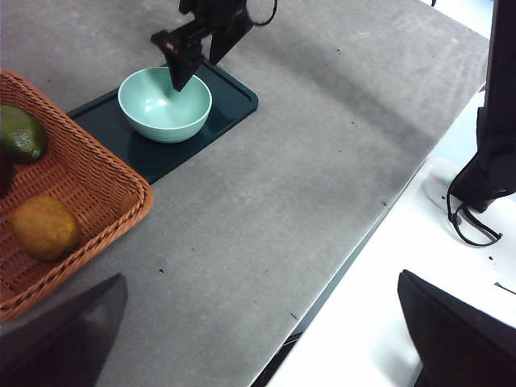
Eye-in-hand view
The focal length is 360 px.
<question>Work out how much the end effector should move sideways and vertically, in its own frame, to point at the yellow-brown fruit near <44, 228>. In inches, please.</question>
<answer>8.5 left, 3.5 down</answer>
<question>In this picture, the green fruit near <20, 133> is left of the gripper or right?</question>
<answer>left</answer>
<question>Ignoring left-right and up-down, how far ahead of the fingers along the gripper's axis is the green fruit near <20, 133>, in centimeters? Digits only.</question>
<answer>30.8</answer>
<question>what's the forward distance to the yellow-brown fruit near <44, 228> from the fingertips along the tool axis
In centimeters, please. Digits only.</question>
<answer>22.2</answer>
